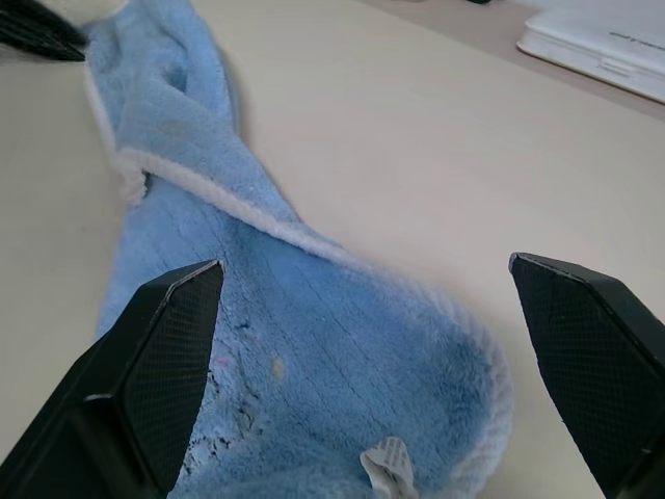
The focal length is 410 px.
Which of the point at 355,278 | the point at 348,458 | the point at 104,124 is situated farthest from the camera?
the point at 104,124

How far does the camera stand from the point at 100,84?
28.8 centimetres

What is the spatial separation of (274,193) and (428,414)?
0.123 m

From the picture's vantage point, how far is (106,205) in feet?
0.704

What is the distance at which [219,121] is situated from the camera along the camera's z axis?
22.6 centimetres

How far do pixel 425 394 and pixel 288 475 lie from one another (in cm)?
5.6

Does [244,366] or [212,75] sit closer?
[244,366]

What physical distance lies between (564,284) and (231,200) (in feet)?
0.478

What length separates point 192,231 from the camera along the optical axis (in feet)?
0.598

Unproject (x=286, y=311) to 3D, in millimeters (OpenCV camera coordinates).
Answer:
(-17, 25, 168)

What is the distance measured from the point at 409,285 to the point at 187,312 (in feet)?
0.381

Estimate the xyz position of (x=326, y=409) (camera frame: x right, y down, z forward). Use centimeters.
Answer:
(0.0, 5.6, 14.4)

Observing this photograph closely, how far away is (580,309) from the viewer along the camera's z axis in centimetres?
7.4

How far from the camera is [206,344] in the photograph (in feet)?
0.294

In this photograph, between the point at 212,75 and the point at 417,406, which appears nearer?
the point at 417,406

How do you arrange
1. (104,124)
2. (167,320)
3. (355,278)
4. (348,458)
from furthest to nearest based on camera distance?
(104,124)
(355,278)
(348,458)
(167,320)

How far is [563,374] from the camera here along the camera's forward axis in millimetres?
79

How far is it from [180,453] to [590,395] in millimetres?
73

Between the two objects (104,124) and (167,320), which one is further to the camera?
(104,124)

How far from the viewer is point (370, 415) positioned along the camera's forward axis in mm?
143

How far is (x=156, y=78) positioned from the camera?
246 millimetres

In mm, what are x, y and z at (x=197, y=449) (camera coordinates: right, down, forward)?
(-40, 62, 127)

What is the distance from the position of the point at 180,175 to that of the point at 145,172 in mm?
24
